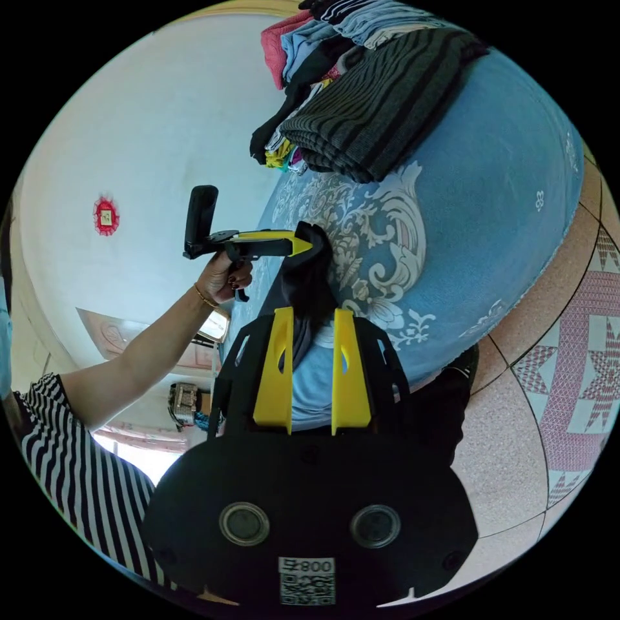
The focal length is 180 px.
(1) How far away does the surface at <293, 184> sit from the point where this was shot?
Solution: 24.0 inches.
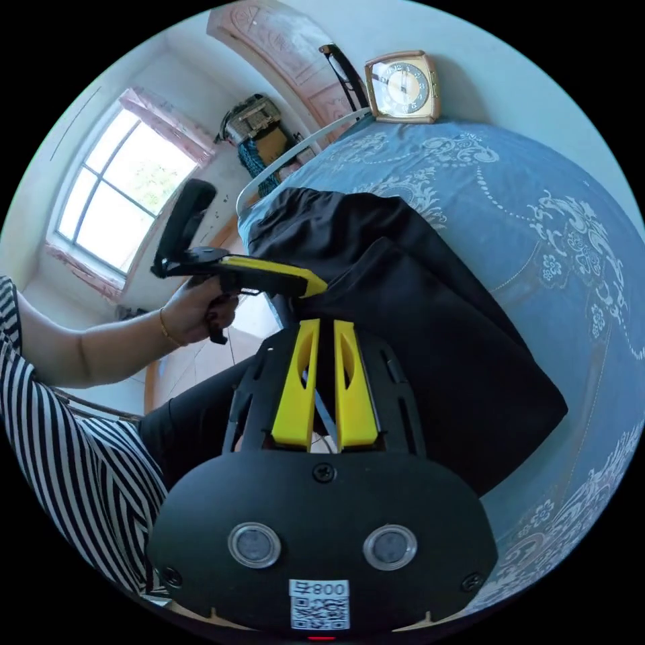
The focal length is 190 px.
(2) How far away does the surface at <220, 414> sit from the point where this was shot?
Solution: 12.2 inches.
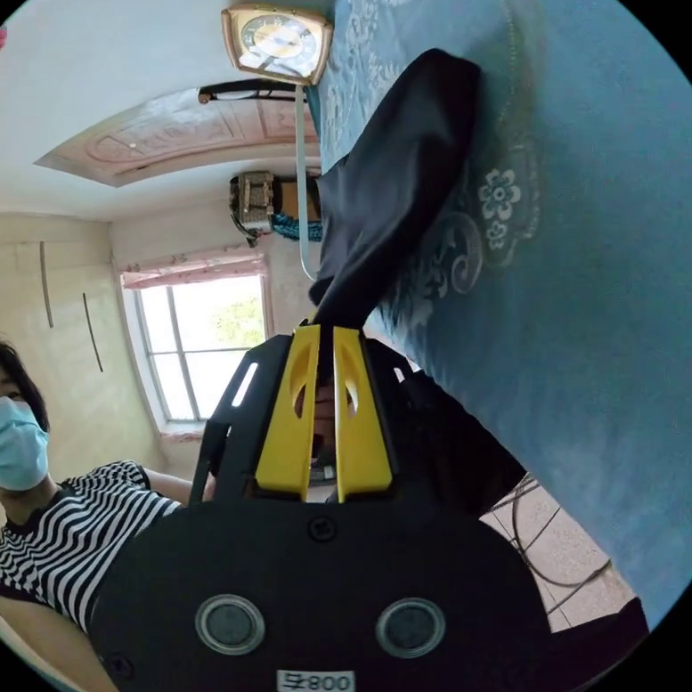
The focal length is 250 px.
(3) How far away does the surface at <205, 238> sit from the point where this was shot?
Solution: 117.2 inches.
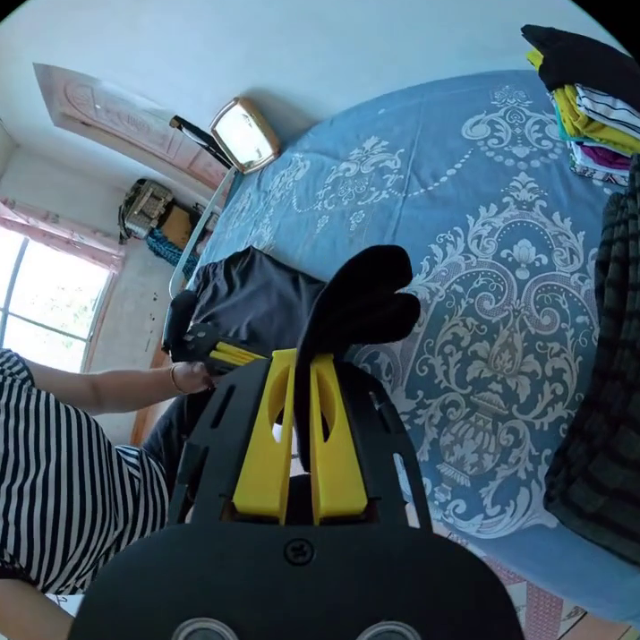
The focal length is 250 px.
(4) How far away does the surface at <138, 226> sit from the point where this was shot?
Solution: 93.3 inches.
